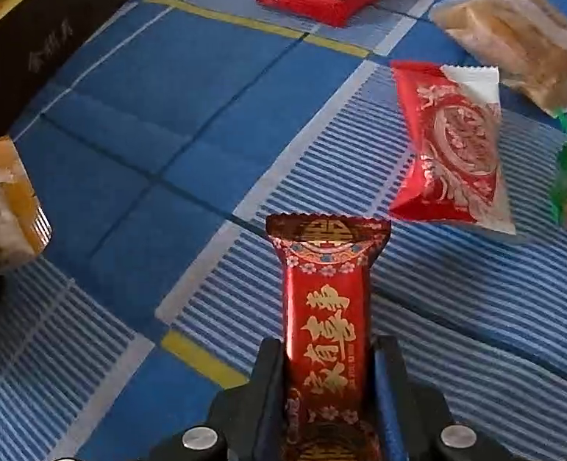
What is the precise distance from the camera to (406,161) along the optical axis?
163 mm

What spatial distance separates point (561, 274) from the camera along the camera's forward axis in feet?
0.424

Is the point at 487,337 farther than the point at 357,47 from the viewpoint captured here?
No

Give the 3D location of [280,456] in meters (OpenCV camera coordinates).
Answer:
(-0.002, 0.054, 0.099)

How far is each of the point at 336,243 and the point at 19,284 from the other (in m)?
0.122

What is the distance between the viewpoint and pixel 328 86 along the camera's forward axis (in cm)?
19.1

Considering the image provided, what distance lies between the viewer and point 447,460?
68mm

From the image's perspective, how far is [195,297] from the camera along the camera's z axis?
0.143 metres

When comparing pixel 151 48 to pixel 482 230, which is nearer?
pixel 482 230

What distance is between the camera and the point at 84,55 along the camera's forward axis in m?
0.233

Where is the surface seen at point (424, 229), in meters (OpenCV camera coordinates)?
(0.047, 0.000, 0.146)

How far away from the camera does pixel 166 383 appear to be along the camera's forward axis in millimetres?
127

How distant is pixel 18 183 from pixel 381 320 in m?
0.130

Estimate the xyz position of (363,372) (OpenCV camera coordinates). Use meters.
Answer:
(0.019, 0.035, 0.107)

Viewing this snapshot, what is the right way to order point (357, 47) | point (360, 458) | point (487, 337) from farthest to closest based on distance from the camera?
1. point (357, 47)
2. point (487, 337)
3. point (360, 458)

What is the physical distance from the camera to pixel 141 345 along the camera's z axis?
0.135 m

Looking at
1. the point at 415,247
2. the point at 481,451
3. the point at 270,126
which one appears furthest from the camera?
the point at 270,126

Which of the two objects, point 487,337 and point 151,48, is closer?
point 487,337

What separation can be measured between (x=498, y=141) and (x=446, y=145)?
3.9cm

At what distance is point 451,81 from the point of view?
0.568ft

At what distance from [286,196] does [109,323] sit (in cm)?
7.6

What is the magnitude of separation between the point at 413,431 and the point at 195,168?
0.129 m

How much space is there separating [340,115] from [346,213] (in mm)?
50
